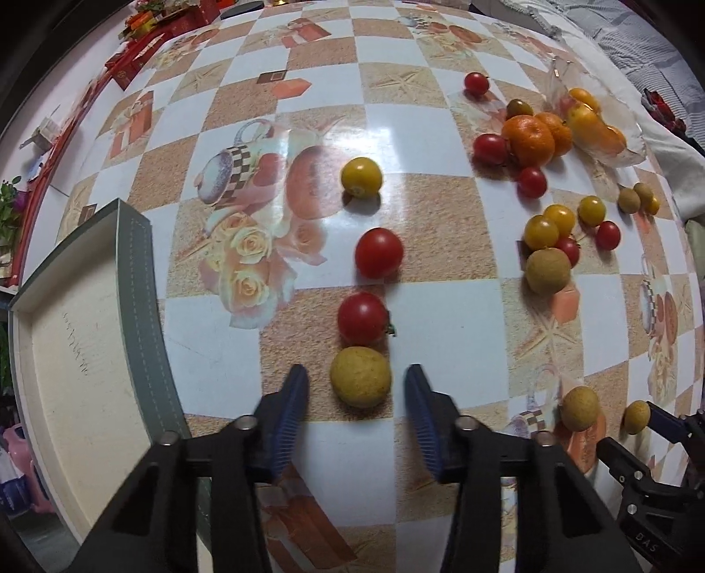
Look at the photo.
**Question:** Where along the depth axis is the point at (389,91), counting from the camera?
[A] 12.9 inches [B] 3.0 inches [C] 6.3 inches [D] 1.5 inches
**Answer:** [C] 6.3 inches

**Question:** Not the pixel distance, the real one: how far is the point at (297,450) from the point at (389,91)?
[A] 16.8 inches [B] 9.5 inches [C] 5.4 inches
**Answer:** [B] 9.5 inches

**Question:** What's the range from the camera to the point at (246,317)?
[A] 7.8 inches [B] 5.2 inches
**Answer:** [B] 5.2 inches

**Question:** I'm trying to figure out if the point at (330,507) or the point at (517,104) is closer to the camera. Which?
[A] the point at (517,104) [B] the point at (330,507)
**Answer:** [B] the point at (330,507)

